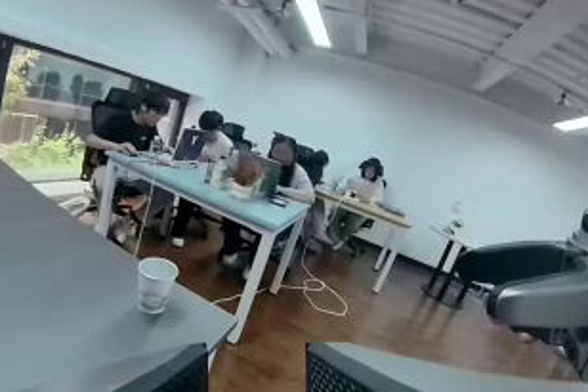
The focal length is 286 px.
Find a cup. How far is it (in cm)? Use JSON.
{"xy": [158, 283], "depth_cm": 49.7}
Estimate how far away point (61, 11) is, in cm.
178.4
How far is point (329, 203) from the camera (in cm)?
342.3
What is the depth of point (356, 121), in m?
4.37
